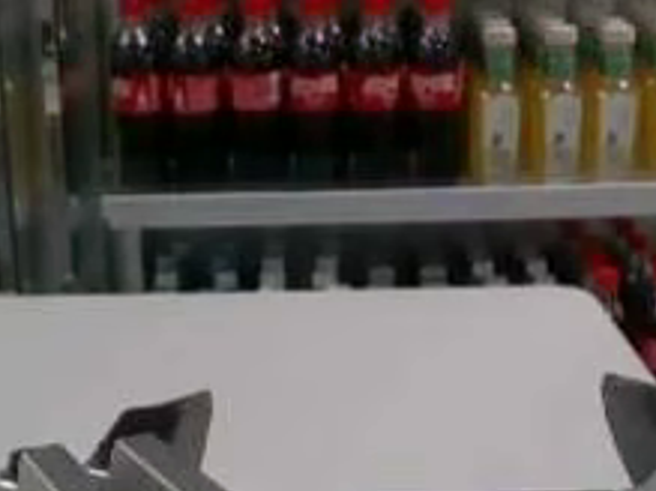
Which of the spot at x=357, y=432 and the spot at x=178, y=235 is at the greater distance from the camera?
The spot at x=178, y=235.

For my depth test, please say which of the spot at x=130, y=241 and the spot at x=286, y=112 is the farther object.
The spot at x=130, y=241.

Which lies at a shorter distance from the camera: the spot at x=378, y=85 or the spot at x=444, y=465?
The spot at x=444, y=465.

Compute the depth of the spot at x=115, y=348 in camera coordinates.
Around 591 millimetres.

